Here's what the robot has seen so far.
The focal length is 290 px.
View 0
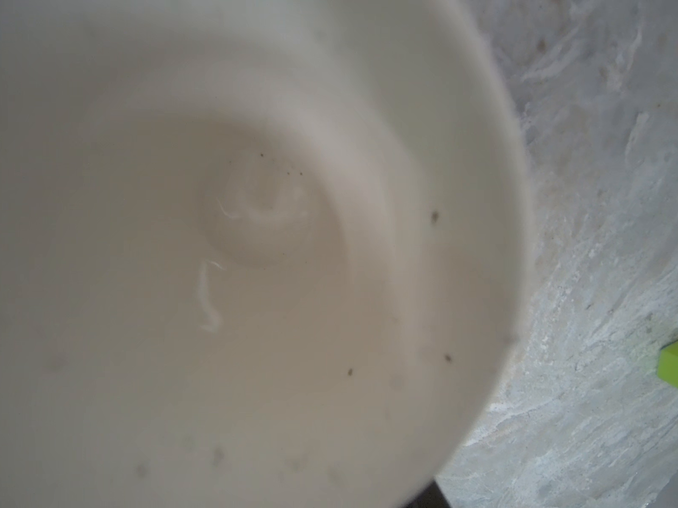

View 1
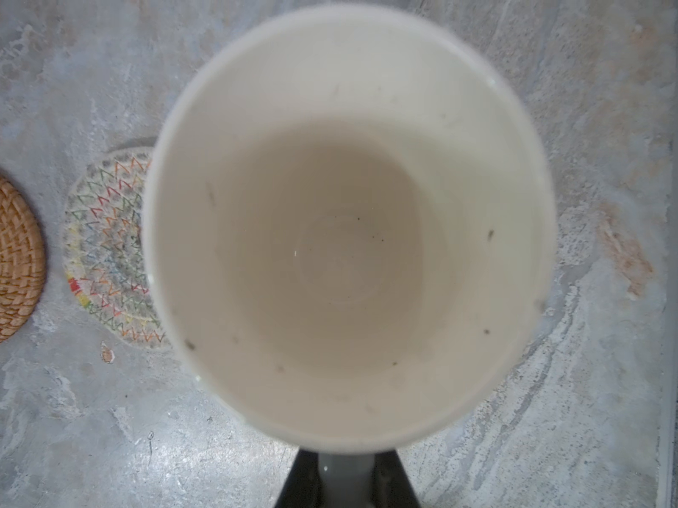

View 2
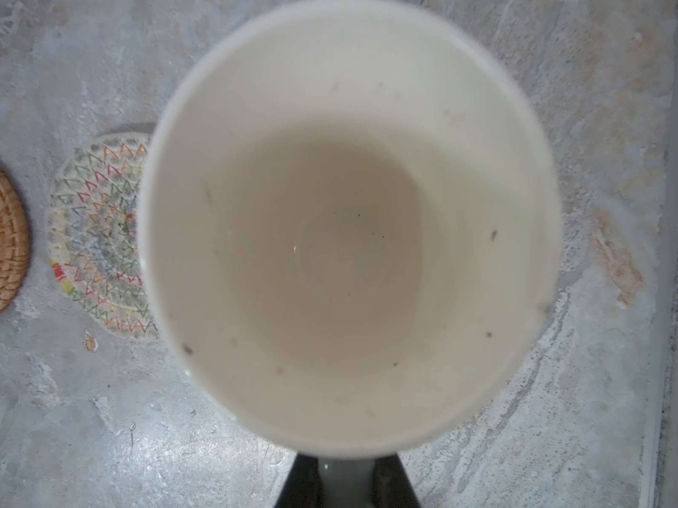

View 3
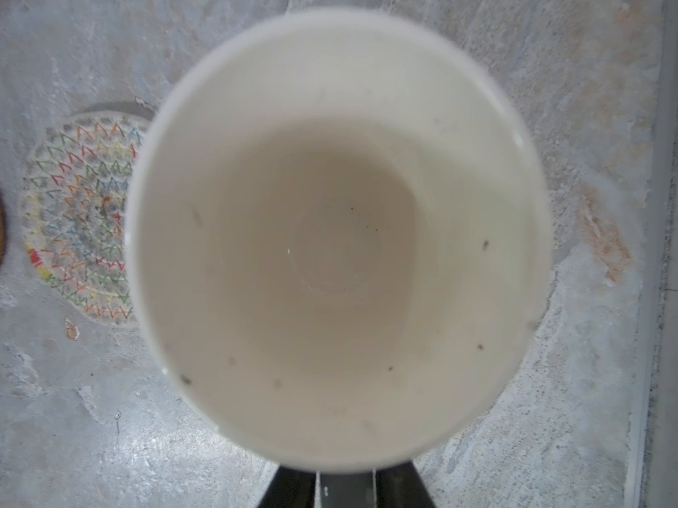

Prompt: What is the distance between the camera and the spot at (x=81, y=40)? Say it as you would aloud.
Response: sixteen centimetres

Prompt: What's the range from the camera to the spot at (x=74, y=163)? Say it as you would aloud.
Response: sixteen centimetres

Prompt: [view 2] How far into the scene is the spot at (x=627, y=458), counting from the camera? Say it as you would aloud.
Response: seventeen centimetres

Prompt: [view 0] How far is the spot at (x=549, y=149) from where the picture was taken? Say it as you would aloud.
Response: fifteen centimetres

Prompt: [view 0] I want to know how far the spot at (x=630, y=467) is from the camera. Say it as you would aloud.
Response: twenty-eight centimetres

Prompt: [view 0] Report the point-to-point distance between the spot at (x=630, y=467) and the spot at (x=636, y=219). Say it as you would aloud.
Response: twenty-seven centimetres

